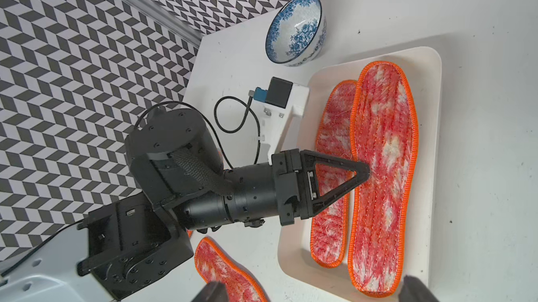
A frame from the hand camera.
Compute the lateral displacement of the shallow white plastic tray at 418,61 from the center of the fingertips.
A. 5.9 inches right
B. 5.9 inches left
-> A. 5.9 inches right
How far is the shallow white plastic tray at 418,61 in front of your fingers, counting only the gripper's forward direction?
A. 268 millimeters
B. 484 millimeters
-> A. 268 millimeters
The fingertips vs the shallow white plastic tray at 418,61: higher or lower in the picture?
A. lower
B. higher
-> A. lower
